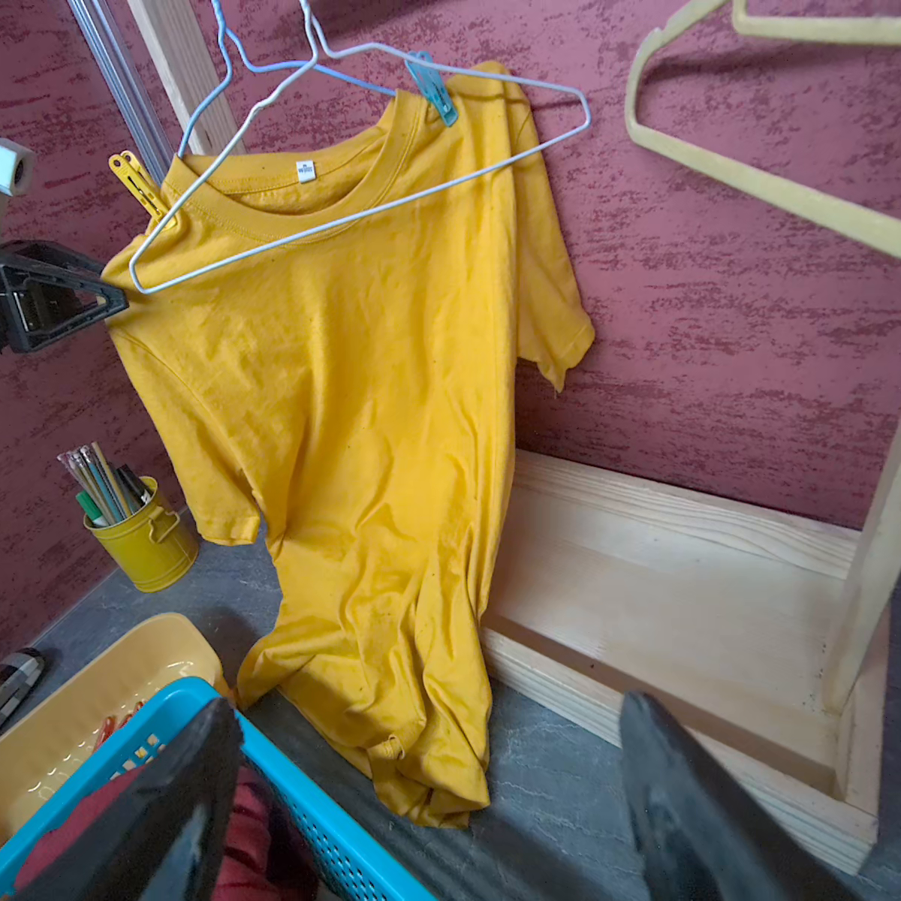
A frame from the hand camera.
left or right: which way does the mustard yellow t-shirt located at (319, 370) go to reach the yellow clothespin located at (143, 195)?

left

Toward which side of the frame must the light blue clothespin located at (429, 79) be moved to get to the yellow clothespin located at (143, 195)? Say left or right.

left

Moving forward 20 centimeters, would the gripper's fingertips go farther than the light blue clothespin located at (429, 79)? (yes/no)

no

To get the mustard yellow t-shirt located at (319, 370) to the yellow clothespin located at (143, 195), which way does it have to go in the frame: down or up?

up

